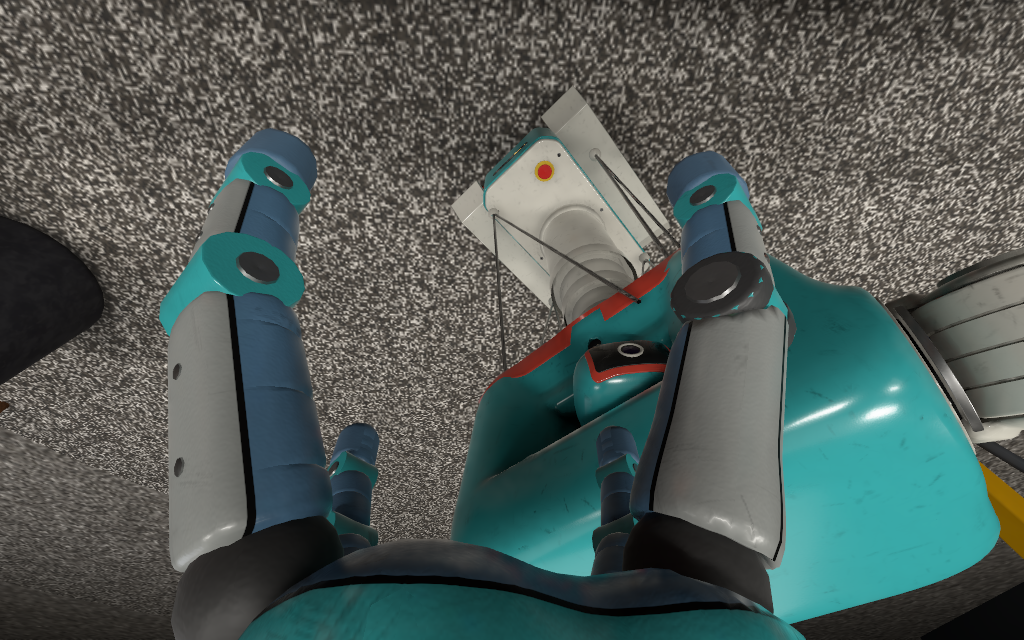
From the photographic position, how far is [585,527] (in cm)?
28.6

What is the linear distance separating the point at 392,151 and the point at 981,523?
1.229 metres

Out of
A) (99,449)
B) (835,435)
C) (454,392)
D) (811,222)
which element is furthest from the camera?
(99,449)

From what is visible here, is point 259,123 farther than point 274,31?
Yes

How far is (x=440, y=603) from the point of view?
0.091 ft

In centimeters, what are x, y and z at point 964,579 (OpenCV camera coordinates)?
(351.1, 201.4, 292.0)

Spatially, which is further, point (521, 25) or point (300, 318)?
point (300, 318)

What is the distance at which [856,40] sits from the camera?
96.6 centimetres

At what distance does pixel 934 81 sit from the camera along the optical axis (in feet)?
3.354

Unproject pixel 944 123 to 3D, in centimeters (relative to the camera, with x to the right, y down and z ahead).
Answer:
(124.4, -56.5, 108.2)

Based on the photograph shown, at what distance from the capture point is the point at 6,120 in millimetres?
1011

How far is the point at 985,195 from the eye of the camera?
1205mm

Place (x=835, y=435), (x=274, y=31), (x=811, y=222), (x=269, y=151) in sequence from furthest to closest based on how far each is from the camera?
(x=811, y=222) → (x=274, y=31) → (x=835, y=435) → (x=269, y=151)

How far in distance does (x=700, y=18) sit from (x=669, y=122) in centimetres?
23.1

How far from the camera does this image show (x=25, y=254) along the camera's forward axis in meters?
1.105

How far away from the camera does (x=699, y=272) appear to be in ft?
0.214

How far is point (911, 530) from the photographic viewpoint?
0.255 m

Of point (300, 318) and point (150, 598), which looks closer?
point (300, 318)

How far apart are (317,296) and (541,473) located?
125.8 cm

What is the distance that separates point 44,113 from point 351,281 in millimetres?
861

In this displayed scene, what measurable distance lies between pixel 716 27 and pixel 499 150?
61.7 centimetres

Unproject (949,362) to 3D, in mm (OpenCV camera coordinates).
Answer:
(293, 28, 252)

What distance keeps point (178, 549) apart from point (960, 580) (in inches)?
196.01
